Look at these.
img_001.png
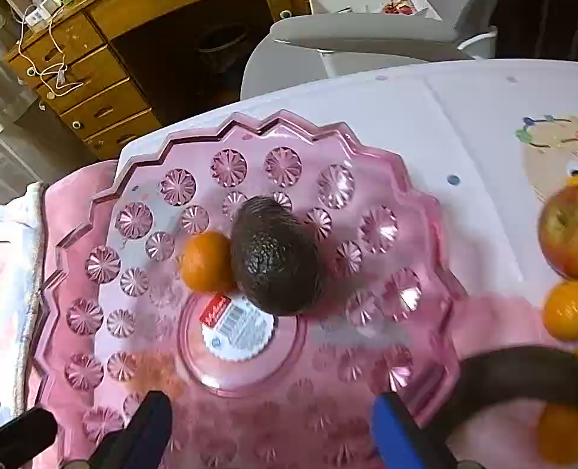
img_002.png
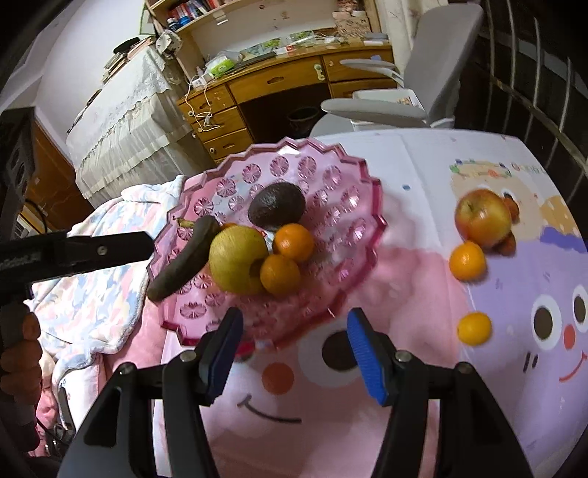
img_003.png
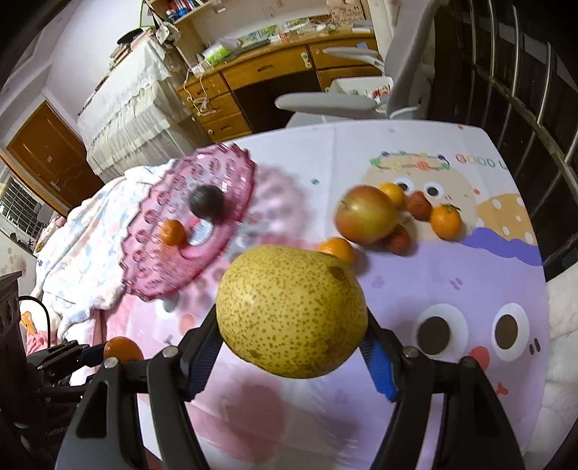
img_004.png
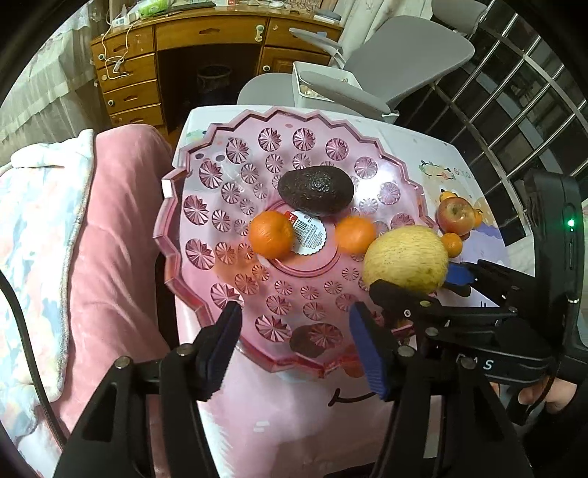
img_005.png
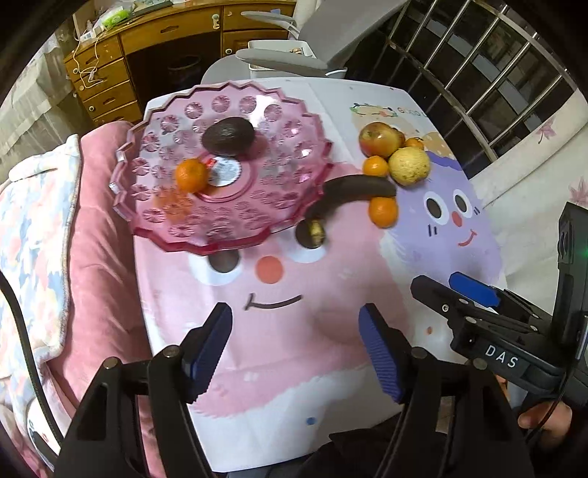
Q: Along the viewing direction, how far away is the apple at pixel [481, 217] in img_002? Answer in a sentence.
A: That's 15.8 cm.
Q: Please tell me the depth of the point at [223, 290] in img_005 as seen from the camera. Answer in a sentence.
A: Its depth is about 25.3 cm.
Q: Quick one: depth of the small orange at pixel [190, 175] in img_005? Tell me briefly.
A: Maybe 24.5 cm.
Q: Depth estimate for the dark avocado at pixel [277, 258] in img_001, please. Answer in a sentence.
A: The depth is 20.8 cm.
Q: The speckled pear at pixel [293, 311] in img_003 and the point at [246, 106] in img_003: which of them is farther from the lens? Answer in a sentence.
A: The point at [246, 106] in img_003 is farther.
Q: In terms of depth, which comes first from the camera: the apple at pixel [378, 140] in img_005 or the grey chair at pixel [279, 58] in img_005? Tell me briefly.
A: Looks like the apple.
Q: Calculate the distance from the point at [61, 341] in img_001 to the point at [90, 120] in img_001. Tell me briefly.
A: Roughly 120.7 cm in a straight line.
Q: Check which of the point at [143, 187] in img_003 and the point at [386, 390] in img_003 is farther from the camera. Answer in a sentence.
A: The point at [143, 187] in img_003 is the more distant one.
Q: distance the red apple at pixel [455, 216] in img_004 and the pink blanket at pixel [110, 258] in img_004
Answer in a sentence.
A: I get 57.7 cm.
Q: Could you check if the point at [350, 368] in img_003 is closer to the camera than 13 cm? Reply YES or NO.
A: NO
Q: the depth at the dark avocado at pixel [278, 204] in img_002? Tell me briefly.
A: Maybe 24.4 cm.
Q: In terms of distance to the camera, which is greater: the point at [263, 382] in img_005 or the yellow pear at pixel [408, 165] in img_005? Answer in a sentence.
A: The yellow pear at pixel [408, 165] in img_005 lies farther out.
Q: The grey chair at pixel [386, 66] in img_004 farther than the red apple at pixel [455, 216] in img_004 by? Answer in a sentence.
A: I'd say 22.4 cm.
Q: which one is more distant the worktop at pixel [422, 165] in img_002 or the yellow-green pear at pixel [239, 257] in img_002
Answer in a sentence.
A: The worktop is farther.
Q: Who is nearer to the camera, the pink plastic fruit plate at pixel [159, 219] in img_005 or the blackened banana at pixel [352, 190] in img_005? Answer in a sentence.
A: The pink plastic fruit plate is in front.
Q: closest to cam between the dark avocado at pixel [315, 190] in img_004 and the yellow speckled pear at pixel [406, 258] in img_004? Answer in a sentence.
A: That's the yellow speckled pear.
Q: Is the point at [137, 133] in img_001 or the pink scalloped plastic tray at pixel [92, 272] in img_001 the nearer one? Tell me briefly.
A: the pink scalloped plastic tray at pixel [92, 272] in img_001
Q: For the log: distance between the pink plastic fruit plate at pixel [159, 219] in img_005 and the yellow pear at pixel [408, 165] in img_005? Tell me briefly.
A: Around 34.5 cm.
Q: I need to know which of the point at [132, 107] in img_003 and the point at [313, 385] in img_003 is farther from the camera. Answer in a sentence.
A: That's the point at [132, 107] in img_003.
